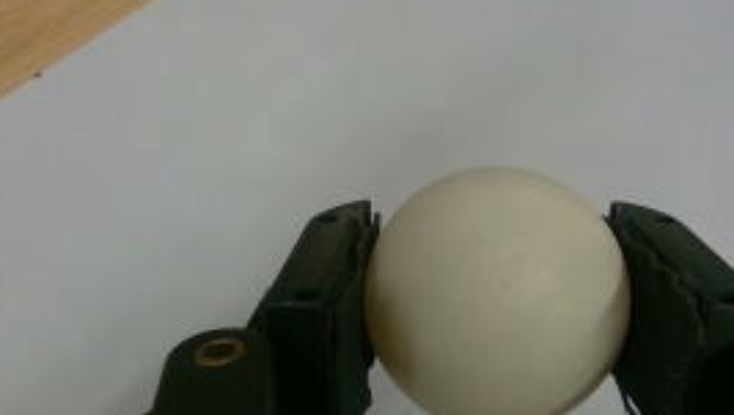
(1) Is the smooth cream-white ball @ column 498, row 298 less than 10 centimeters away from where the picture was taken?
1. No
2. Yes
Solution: 2.
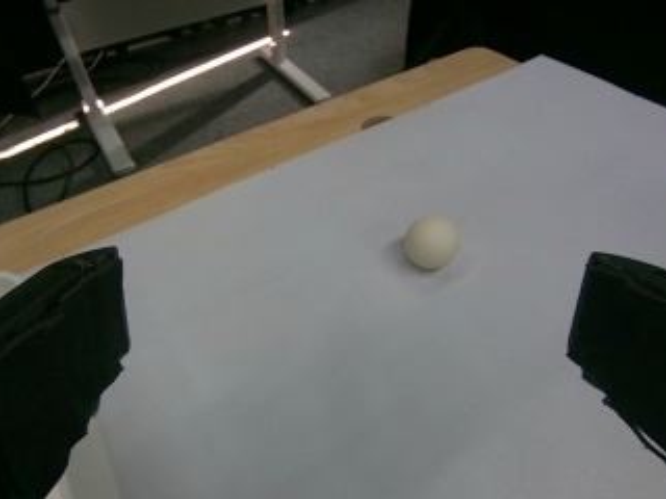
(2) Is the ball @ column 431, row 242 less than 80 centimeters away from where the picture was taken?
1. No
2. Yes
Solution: 2.
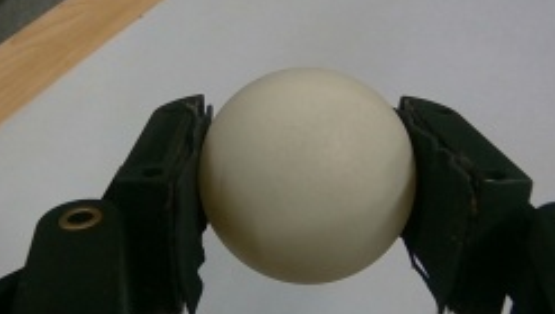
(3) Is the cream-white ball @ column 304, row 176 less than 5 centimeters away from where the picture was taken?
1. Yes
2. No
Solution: 2.
